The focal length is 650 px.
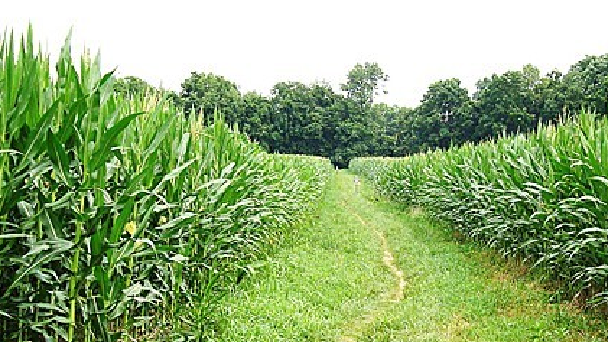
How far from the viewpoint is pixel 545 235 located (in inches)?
334

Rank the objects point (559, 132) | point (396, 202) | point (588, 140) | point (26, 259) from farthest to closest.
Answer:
point (396, 202)
point (559, 132)
point (588, 140)
point (26, 259)

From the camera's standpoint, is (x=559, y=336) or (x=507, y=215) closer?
(x=559, y=336)

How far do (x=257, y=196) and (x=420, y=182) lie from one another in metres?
10.2

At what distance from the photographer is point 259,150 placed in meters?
12.7

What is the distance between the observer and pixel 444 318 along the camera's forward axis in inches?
287

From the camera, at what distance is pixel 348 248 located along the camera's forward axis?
1235cm

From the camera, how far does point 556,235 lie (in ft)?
25.0

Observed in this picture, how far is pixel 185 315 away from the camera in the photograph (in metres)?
6.56

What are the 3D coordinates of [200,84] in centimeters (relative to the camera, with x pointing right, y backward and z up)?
(-1031, -6814, 860)

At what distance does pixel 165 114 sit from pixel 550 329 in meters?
4.65

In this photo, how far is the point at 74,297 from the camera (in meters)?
4.24

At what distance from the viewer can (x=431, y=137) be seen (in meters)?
71.3

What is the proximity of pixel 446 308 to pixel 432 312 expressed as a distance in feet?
1.12

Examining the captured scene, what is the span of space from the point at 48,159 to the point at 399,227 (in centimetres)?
1366

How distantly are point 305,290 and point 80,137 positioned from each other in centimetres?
451

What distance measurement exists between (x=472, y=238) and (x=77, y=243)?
1013cm

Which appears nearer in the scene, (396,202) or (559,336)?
(559,336)

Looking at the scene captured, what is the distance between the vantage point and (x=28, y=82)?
4.04 metres

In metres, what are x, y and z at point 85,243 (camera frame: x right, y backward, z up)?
(-1.41, -4.37, -0.48)

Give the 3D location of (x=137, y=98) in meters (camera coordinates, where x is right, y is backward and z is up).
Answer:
(-1.61, -6.66, 0.69)

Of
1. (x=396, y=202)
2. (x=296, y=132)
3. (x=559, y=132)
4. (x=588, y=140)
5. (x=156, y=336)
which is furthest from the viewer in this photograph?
(x=296, y=132)

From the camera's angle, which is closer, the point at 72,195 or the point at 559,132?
the point at 72,195
